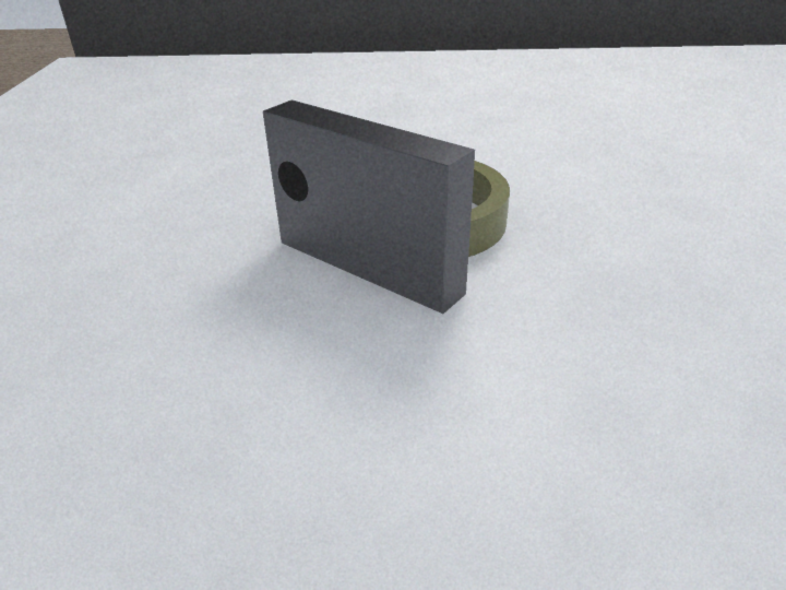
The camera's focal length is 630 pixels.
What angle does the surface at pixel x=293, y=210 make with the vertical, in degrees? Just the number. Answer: 0
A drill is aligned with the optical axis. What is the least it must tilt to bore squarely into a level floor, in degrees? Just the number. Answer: 54
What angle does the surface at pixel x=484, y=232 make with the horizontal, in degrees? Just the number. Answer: 90
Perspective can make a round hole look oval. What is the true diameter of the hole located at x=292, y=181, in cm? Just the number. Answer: 2.3
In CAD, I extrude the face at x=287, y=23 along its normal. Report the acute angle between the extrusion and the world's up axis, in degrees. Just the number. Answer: 90
